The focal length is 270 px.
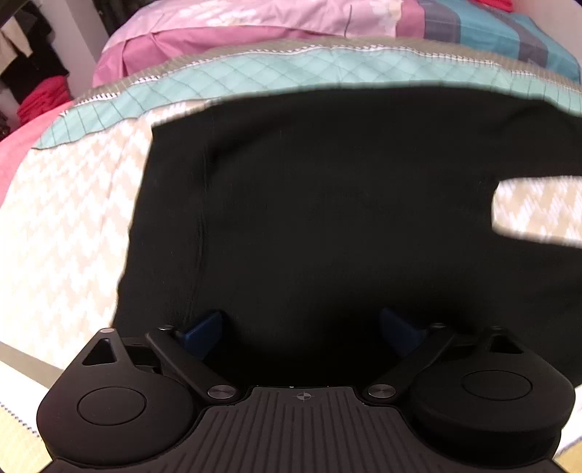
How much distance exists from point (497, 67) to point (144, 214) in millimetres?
470

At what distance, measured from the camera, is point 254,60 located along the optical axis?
0.872 ft

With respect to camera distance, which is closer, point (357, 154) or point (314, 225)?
point (314, 225)

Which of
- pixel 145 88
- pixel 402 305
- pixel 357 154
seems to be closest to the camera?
pixel 402 305

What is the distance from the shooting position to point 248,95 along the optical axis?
9.38 inches

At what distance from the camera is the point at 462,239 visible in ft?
0.488

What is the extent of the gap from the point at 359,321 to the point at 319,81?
0.240m

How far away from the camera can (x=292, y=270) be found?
15.7cm

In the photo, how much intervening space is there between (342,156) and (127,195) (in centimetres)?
19.0

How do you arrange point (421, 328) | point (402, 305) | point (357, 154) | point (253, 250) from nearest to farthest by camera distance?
point (421, 328)
point (402, 305)
point (253, 250)
point (357, 154)

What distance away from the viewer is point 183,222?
0.173m

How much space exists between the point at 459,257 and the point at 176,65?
412 millimetres

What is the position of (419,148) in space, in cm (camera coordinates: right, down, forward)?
(9.5, -8.0, 19.6)

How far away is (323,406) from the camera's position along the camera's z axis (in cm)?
5.8

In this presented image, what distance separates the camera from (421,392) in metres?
0.055

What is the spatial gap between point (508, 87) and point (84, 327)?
0.519 meters

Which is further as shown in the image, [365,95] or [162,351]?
[365,95]

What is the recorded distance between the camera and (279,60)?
26.6 centimetres

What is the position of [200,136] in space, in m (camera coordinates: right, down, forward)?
(-0.088, -0.096, 0.211)

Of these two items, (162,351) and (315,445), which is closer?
(315,445)

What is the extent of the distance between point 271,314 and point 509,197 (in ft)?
0.692

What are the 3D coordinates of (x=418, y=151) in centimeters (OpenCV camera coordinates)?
(9.4, -7.7, 19.5)

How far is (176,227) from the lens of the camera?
0.563ft
